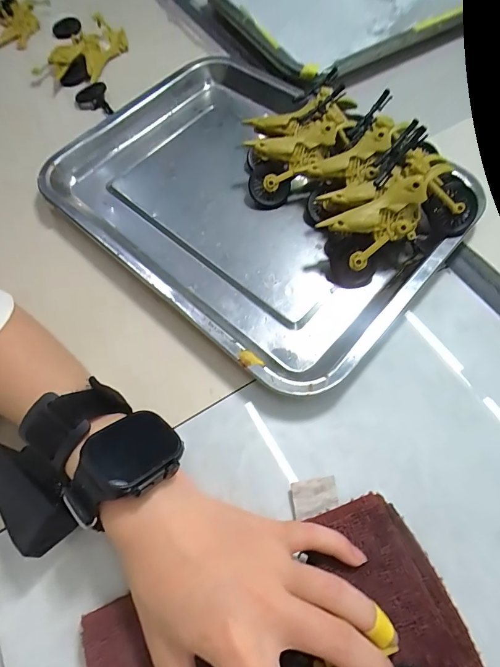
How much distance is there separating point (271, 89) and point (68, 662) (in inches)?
21.19

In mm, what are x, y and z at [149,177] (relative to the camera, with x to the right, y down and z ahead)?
(-104, -161, 368)

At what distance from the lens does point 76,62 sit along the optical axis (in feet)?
1.41

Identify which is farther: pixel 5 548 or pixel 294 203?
pixel 294 203

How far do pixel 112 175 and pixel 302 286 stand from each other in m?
0.24

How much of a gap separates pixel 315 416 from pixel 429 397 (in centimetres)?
8.0

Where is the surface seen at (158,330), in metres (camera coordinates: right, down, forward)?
(-0.075, -0.002, 0.291)

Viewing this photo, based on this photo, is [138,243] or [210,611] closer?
[210,611]

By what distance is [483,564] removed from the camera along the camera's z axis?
21.4 cm

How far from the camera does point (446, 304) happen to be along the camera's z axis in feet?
0.93

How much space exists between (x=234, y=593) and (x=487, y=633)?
0.488 ft

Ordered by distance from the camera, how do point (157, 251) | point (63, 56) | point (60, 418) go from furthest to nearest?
point (63, 56) > point (157, 251) > point (60, 418)

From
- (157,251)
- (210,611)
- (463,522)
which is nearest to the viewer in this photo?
(210,611)

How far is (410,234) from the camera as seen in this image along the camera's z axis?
282mm

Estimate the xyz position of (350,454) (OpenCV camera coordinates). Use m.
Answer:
(0.069, 0.083, 0.244)

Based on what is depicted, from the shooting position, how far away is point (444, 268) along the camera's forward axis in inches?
11.86

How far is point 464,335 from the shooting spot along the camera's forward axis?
272 millimetres

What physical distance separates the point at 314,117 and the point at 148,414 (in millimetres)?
301

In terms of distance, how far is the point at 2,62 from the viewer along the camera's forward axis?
1.438 ft

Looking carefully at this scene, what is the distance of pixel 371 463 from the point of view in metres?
0.24

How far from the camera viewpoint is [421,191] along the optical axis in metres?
0.27

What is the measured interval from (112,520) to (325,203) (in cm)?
28.1

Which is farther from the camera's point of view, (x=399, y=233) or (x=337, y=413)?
(x=399, y=233)
